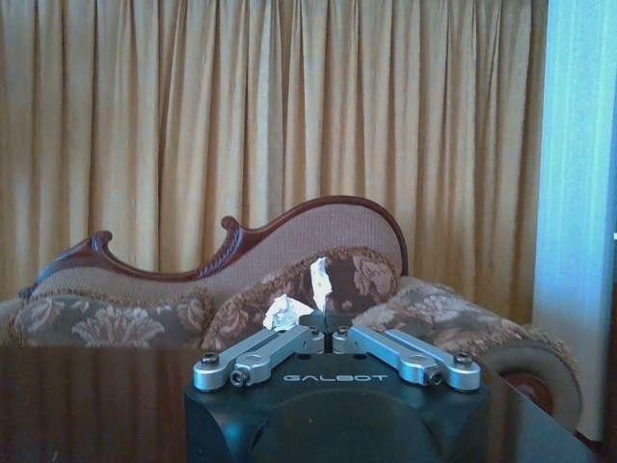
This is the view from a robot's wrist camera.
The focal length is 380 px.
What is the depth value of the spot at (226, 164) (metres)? 2.20 m
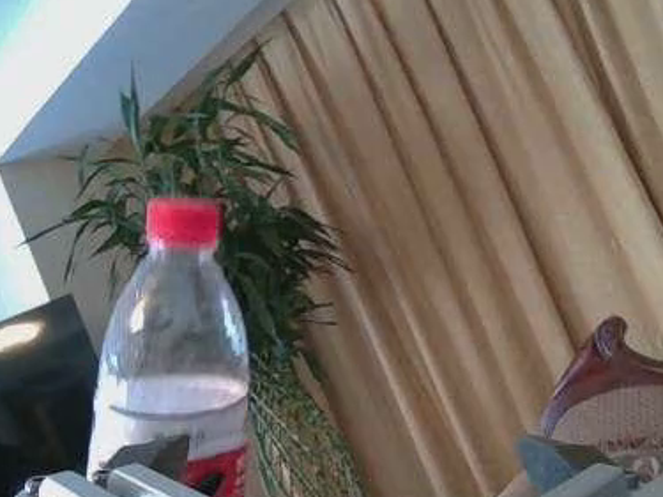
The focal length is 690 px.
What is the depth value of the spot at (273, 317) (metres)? 2.02 m
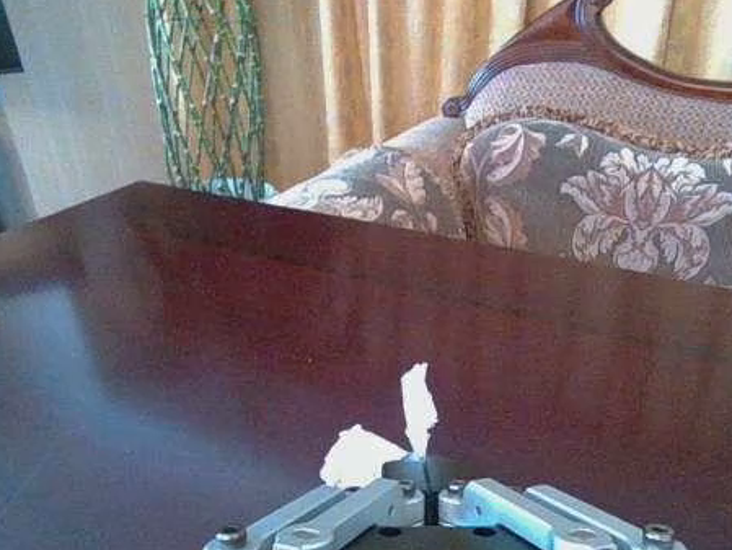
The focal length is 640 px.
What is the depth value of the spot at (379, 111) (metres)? 2.29 m
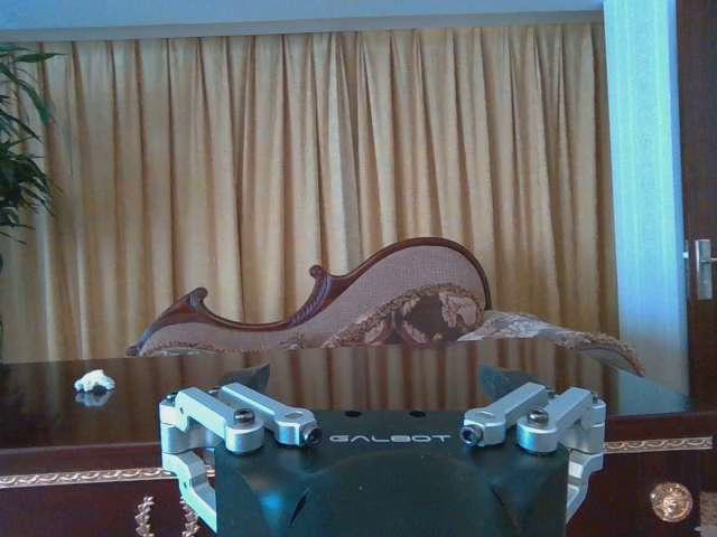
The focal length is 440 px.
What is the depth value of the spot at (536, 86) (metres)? 2.66 m
